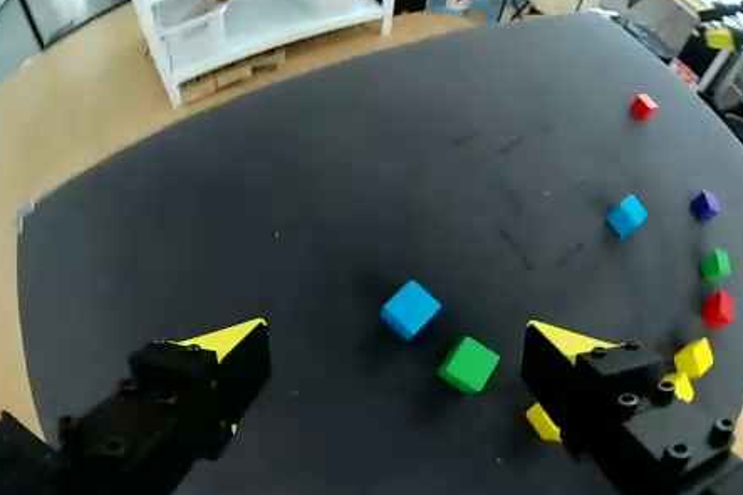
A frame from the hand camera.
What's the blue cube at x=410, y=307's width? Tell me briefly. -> roughly 36mm
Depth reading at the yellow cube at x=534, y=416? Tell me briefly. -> Looks like 220mm.
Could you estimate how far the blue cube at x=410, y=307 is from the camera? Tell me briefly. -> The depth is 239mm.
